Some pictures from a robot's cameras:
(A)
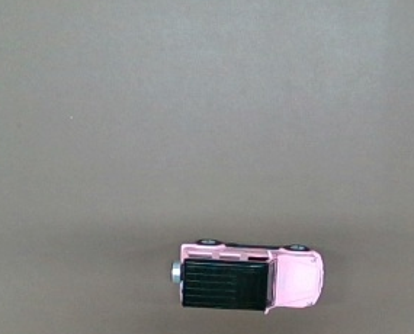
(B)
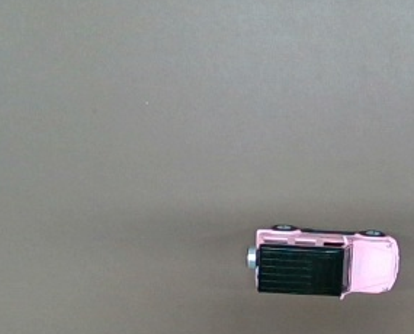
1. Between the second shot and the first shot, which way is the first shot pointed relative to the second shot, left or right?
Right
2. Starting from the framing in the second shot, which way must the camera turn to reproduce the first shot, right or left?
Right
